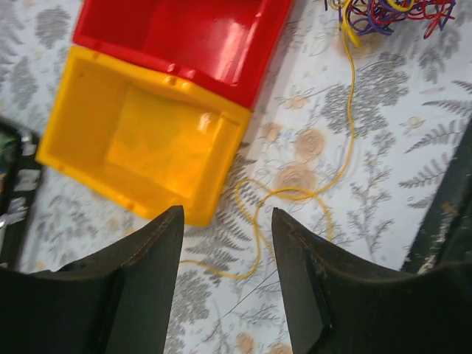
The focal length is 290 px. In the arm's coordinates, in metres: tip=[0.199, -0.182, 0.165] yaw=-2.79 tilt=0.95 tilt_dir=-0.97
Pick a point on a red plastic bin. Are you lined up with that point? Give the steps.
Red plastic bin: pixel (214, 43)
Spot straight below the gripper: (276, 202)
Offset right in the picture ≈ -0.065 m
Offset up in the picture ≈ 0.168 m
Picture right, in the arm's axes = (cos(yaw), sin(yaw)) = (cos(-2.79), sin(-2.79)) = (-0.939, -0.344)
Picture up, in the arm's axes = (-sin(yaw), cos(yaw)) = (0.344, -0.939)
Move = offset right × picture right + offset up × picture up = -0.065 × (-0.939, -0.344) + 0.168 × (0.344, -0.939) = (0.119, -0.135) m
Target = tip + move = (0.199, -0.182) + (0.119, -0.135) = (0.318, -0.317) m
Distance to move = √(0.119² + (-0.135)²) = 0.180 m
Lined up (within 0.02 m)? 0.180 ≥ 0.02, so no
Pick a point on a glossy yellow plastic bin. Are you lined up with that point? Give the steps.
Glossy yellow plastic bin: pixel (143, 136)
Spot straight below the gripper: (276, 202)
Offset right in the picture ≈ -0.154 m
Offset up in the picture ≈ 0.074 m
Picture right, in the arm's axes = (cos(yaw), sin(yaw)) = (cos(-2.79), sin(-2.79)) = (-0.939, -0.344)
Picture up, in the arm's axes = (-sin(yaw), cos(yaw)) = (0.344, -0.939)
Move = offset right × picture right + offset up × picture up = -0.154 × (-0.939, -0.344) + 0.074 × (0.344, -0.939) = (0.170, -0.017) m
Target = tip + move = (0.199, -0.182) + (0.170, -0.017) = (0.369, -0.199) m
Distance to move = √(0.170² + (-0.017)²) = 0.171 m
Lined up (within 0.02 m)? 0.171 ≥ 0.02, so no
